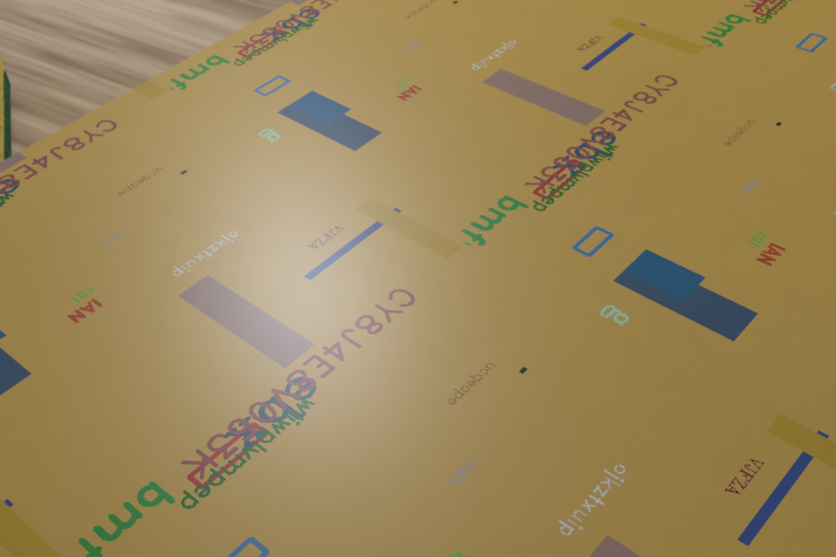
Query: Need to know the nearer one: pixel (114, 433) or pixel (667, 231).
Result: Pixel (114, 433).
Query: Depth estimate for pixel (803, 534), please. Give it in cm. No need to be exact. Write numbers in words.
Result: Fifteen centimetres.
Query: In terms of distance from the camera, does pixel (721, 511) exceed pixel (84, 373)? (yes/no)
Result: No.
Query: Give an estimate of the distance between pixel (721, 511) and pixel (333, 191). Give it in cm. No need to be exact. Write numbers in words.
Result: Ten centimetres.
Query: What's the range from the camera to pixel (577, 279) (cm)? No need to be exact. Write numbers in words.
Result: Nineteen centimetres.
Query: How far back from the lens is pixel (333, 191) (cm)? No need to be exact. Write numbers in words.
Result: Twenty-one centimetres.
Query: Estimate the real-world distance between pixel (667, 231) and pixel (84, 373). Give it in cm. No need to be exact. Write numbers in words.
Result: Eleven centimetres.
